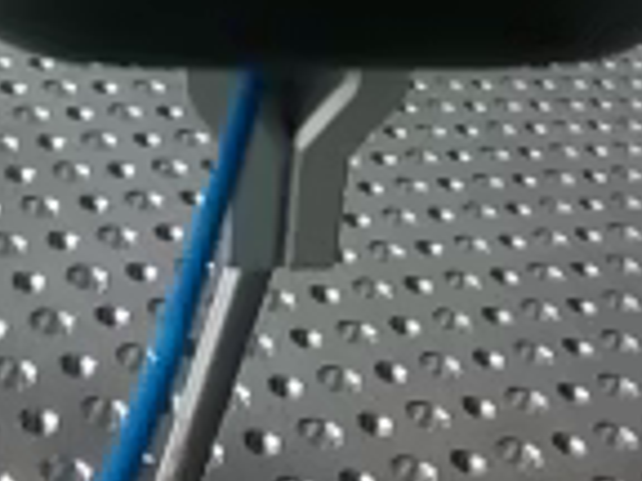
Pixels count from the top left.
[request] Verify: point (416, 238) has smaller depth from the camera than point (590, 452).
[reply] No.
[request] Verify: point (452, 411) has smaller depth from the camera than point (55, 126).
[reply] Yes.
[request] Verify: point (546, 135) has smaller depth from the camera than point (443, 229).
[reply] No.
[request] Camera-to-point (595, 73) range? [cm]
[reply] Roughly 50.2 centimetres.
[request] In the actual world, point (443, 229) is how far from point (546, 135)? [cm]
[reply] Roughly 8.9 centimetres.
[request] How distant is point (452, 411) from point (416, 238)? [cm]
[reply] Roughly 7.1 centimetres.
